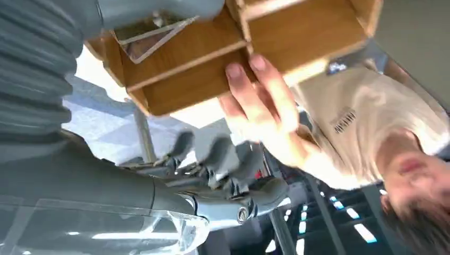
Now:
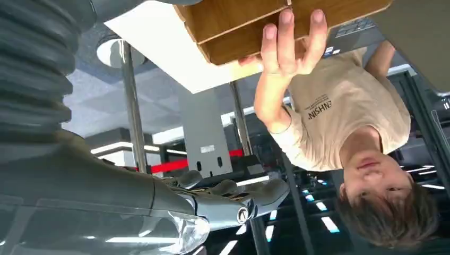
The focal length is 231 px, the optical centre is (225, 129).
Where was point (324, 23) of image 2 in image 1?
moved
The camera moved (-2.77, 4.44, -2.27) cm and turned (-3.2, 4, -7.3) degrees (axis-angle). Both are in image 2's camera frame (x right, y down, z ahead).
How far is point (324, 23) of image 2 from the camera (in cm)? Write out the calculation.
Match in image 1: it moved, so can't triangulate
Depth by eye ≈ 23.5 cm
